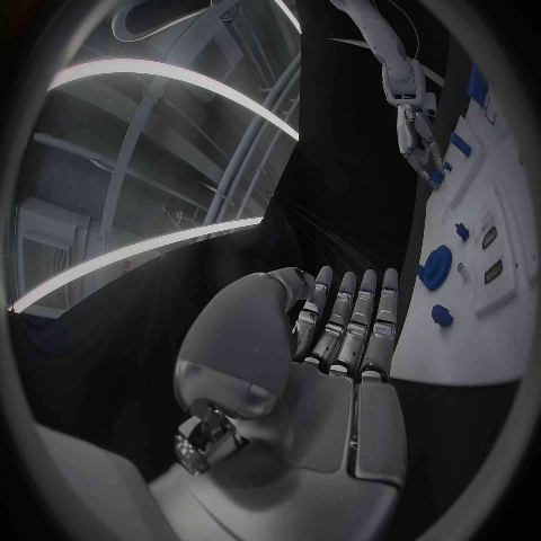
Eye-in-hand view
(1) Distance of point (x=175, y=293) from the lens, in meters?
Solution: 0.667
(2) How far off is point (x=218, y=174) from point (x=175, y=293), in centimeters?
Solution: 214.9
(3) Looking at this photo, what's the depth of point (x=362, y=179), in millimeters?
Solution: 1011
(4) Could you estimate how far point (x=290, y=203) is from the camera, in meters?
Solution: 1.515
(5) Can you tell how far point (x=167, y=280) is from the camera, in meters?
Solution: 0.692
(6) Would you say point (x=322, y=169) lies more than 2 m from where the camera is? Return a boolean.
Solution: false
